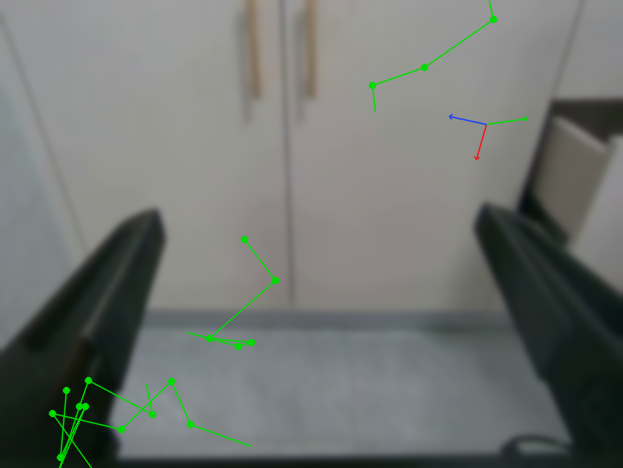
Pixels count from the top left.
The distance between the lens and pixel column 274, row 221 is 79.4 centimeters.
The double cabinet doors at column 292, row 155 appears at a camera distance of 71.4 centimeters.
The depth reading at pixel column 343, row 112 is 67.1 centimeters.
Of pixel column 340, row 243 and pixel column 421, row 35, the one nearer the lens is pixel column 421, row 35.
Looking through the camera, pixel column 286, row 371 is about 93.8 centimeters away.
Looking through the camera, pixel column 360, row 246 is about 82.6 centimeters away.
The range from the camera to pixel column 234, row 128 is 68.5 centimeters.
